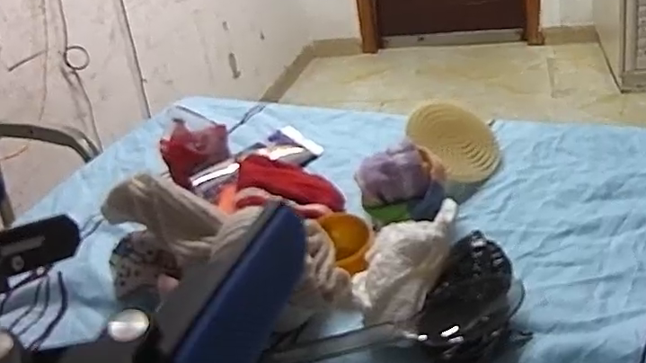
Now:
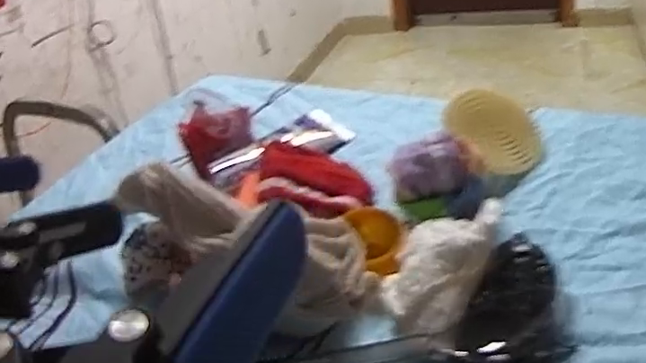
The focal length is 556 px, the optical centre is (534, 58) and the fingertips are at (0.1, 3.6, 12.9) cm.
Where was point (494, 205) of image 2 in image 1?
[451, 204]
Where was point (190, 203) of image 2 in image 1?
[177, 210]
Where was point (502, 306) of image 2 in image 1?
[460, 295]
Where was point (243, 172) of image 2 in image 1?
[221, 185]
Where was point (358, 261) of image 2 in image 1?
[329, 258]
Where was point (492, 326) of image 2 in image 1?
[451, 312]
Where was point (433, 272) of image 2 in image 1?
[397, 266]
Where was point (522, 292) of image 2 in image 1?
[478, 281]
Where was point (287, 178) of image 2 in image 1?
[263, 188]
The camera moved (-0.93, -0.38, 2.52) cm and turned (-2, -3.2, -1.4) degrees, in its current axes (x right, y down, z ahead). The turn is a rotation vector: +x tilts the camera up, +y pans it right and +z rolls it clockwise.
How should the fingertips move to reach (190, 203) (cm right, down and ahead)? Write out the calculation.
Match in image 1: (177, 210)
Lens distortion: too large to triangulate
Depth ≈ 21.1 cm
Right of the camera ≈ -15.6 cm
Down from the camera ≈ 6.6 cm
From the fingertips = (right, down, depth) − fingertips = (-15.6, 6.6, 21.1) − (0.1, 3.6, 12.9) = (-15.7, 3.0, 8.2) cm
Would the fingertips close on that exact spot? no
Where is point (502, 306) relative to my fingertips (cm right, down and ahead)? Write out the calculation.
Match in image 1: (460, 295)
Lens distortion: large, but it has little effect on this depth
Corrected for the turn = (460, 295) rotated by (2, 3.2, 1.4) degrees = (487, 270)
Parallax in y = 270 − 306 = -36 px
Pixels from centre = 270 − 58 = 212 px
Depth = (focal length × move down − pixels from centre × move ahead) ÷ parallax = (556 × (-0.38) − 212 × 2.52) ÷ (-36) = (-211.28 − 534.24) ÷ (-36) = -745.52 ÷ (-36) = 20.7 cm
Right of the camera ≈ -1.3 cm
Down from the camera ≈ 10.0 cm
From the fingertips = (right, down, depth) − fingertips = (-1.3, 10.0, 20.7) − (0.1, 3.6, 12.9) = (-1.4, 6.4, 7.8) cm
Would the fingertips close on that exact spot? no
